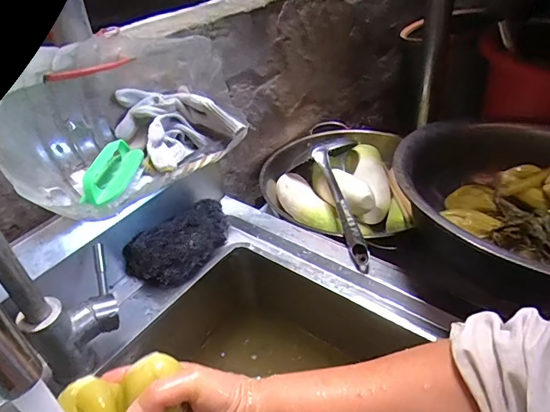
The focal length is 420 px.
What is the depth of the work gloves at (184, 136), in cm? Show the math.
Opposite edges: (115, 130), (247, 127)
True size: about 17.8 cm
Size in the image = sqrt((247 - 115)^2 + (130 - 127)^2) = 132 px
Distance = focal length * true size / size in the image = 420 * 17.8 / 132 = 56.6 cm
